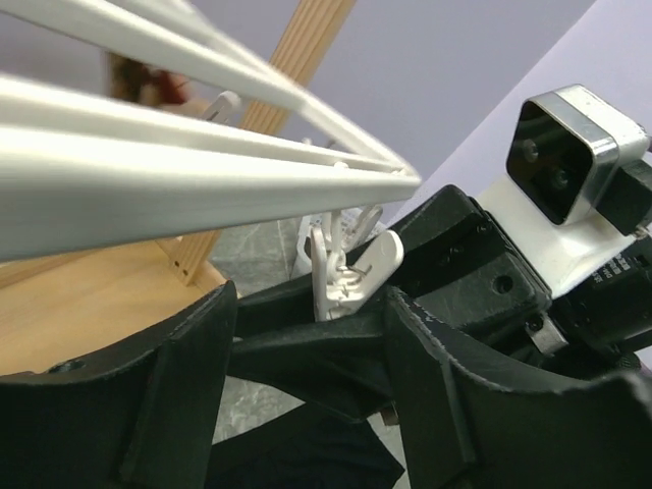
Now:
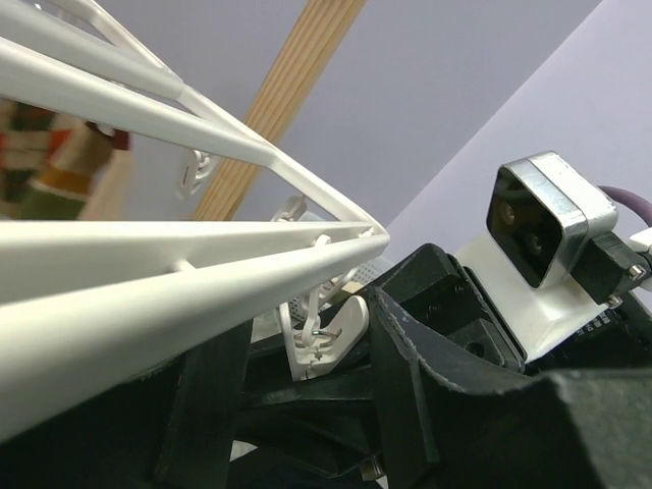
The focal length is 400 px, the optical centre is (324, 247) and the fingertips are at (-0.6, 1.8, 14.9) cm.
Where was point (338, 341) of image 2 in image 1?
[367, 279]
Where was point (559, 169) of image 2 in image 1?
[587, 100]
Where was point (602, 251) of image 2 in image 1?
[632, 177]
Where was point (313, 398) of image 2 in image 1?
[337, 336]
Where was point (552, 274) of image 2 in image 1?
[577, 209]
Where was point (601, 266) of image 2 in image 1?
[630, 194]
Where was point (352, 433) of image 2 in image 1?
[376, 374]
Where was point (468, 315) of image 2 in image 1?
[492, 252]
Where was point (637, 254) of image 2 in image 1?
out of view
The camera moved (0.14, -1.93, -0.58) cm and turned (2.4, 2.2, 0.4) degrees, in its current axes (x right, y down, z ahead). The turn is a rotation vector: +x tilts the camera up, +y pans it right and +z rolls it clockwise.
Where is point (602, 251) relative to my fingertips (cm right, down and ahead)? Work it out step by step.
Match in image 1: (632, 177)
Lens distortion: small
Corrected for the turn = (632, 177) rotated by (-2.4, -2.2, -0.4) degrees = (606, 194)
Shift in y = 194 − 251 = -57 px
Pixels from centre = 194 − 247 = -53 px
Depth = (focal length × move down − pixels from centre × move ahead) ÷ shift = (400 × (-1.93) − (-53) × (-0.58)) ÷ (-57) = (-772 − 30.74) ÷ (-57) = -802.74 ÷ (-57) = 14.1 cm
Right of the camera = (x − centre x) × depth ÷ focal length = (602 − 324) × 14.1 ÷ 400 = 9.8 cm
Down from the camera = (y − centre y) × depth ÷ focal length = (251 − 247) × 14.1 ÷ 400 = 0.1 cm
Offset = (right, down, depth) − fingertips = (9.8, 0.1, 14.1) − (-0.6, 1.8, 14.9) = (10.4, -1.7, -0.8) cm
Is that point where the fingertips would close? no
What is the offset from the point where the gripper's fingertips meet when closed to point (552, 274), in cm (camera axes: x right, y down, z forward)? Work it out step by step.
Match in image 1: (577, 209)
Lens distortion: small
Corrected for the turn = (577, 209) rotated by (-2.4, -2.2, -0.4) degrees = (555, 225)
Shift in y = 225 − 274 = -49 px
Pixels from centre = 225 − 247 = -22 px
Depth = (focal length × move down − pixels from centre × move ahead) ÷ shift = (400 × (-1.93) − (-22) × (-0.58)) ÷ (-49) = (-772 − 12.76) ÷ (-49) = -784.76 ÷ (-49) = 16.0 cm
Right of the camera = (x − centre x) × depth ÷ focal length = (552 − 324) × 16.0 ÷ 400 = 9.1 cm
Down from the camera = (y − centre y) × depth ÷ focal length = (274 − 247) × 16.0 ÷ 400 = 1.1 cm
Offset = (right, down, depth) − fingertips = (9.1, 1.1, 16.0) − (-0.6, 1.8, 14.9) = (9.7, -0.7, 1.1) cm
Is that point where the fingertips would close? no
